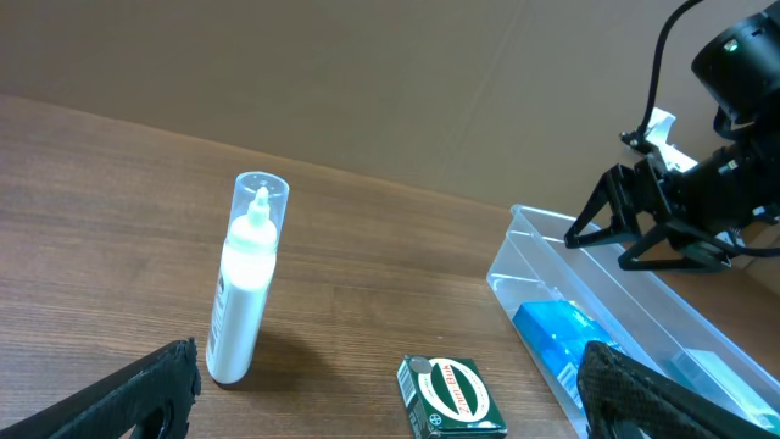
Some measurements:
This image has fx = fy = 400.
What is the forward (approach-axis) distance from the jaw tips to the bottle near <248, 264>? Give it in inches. roughly 5in
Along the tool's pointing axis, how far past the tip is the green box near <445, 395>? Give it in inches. roughly 5in
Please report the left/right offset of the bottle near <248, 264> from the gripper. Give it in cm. left 8cm
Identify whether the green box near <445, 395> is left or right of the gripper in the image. right
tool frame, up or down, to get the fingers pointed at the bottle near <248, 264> down
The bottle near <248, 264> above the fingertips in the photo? yes
